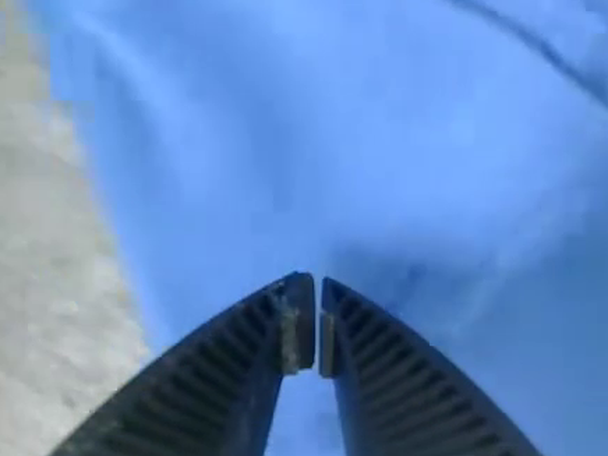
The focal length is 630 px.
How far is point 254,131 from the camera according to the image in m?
0.129

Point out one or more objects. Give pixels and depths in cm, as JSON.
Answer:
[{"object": "blue cloth", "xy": [381, 106], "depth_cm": 12.4}]

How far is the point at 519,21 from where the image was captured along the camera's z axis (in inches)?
4.55

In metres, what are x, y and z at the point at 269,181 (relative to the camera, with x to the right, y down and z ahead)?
(-0.007, -0.010, 0.133)

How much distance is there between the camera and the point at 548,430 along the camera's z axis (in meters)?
0.152

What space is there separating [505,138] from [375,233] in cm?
3.4

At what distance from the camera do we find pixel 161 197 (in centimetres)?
13.6

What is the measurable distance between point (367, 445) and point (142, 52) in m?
0.083

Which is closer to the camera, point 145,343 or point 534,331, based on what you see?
point 534,331

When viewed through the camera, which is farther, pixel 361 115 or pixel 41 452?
pixel 41 452

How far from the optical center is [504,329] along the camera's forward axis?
0.470ft

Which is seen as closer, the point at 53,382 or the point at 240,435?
the point at 240,435

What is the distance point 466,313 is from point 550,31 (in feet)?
0.209

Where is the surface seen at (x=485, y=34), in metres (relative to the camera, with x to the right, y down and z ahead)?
(0.035, -0.037, 0.117)

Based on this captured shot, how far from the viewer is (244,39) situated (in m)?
0.121

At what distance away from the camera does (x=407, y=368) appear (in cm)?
10.3

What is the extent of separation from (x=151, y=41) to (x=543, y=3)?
0.075m

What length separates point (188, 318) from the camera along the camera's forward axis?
0.485 feet
